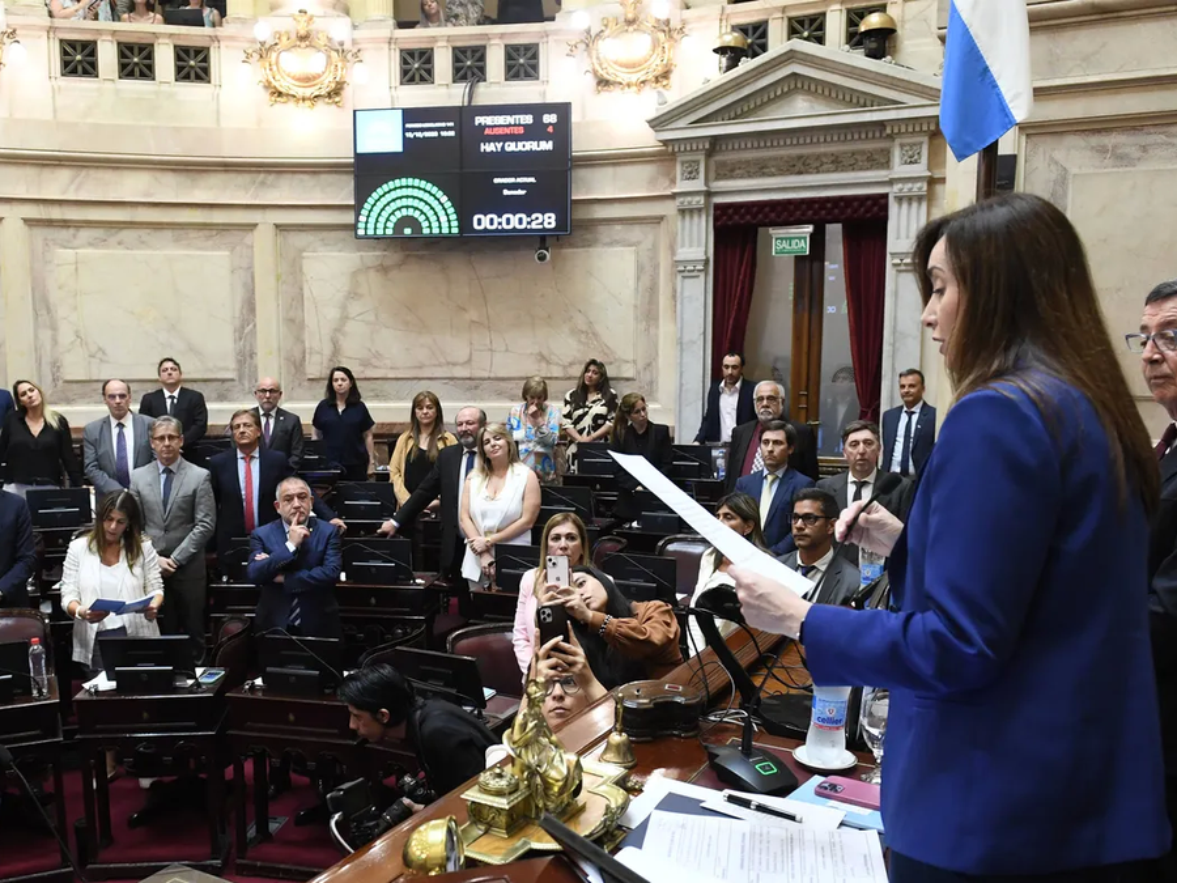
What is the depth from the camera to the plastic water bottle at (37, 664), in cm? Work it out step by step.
Edge pixels: (35, 637), (40, 699)
Physical size parallel to the image plane ≈ 28.5 cm
Size in pixels = √((40 − 35)² + (699 − 637)²) = 62 px
Focal length ≈ 990 px
Depth = focal length × physical size ÷ size in pixels = 990 × 28.5 ÷ 62 = 455.1 cm
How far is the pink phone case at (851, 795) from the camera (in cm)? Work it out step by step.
Edge pixels: (817, 784), (880, 799)
Physical size parallel to the image plane ≈ 11.8 cm
Size in pixels = √((880 − 817)² + (799 − 784)²) = 65 px
Depth = focal length × physical size ÷ size in pixels = 990 × 11.8 ÷ 65 = 179.7 cm
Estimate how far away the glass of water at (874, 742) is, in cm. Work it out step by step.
Edge pixels: (876, 688), (866, 781)
Physical size parallel to the image plane ≈ 19.6 cm
Size in pixels = √((876 − 866)² + (781 − 688)²) = 94 px
Depth = focal length × physical size ÷ size in pixels = 990 × 19.6 ÷ 94 = 206.4 cm
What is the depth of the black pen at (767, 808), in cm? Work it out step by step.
Edge pixels: (725, 796), (802, 821)
Physical size parallel to the image plane ≈ 14.0 cm
Size in pixels = √((802 − 725)² + (821 − 796)²) = 81 px
Depth = focal length × physical size ÷ size in pixels = 990 × 14.0 ÷ 81 = 171.1 cm
